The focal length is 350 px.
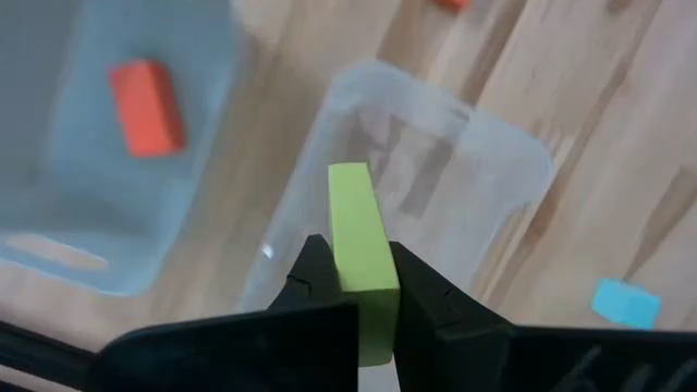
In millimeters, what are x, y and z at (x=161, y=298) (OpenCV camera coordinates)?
(-156, 82, 289)

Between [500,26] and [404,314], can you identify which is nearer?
[404,314]

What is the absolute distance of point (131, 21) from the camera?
253mm

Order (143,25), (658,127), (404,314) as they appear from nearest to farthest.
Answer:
(404,314), (143,25), (658,127)

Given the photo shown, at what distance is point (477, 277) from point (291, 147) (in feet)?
0.609

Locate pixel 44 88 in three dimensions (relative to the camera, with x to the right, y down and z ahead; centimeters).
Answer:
(-21.9, -7.9, 24.8)

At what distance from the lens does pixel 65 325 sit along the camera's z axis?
0.948ft

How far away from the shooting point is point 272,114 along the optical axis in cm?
26.5

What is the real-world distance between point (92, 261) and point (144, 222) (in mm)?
66

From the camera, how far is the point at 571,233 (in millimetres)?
290

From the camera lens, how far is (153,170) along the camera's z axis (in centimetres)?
27.3

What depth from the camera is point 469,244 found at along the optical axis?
0.952 ft

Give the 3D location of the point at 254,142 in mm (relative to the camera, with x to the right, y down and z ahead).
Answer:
(-73, -43, 267)

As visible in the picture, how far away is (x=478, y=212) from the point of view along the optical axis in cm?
28.6

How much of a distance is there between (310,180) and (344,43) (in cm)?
10.4

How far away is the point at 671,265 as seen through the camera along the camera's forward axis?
0.299 metres

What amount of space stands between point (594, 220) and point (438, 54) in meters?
0.186

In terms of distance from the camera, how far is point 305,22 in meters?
0.253

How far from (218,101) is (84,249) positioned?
0.446 ft

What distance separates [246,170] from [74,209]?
0.467 ft

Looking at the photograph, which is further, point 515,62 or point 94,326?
point 94,326

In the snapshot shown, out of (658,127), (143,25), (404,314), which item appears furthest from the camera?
(658,127)
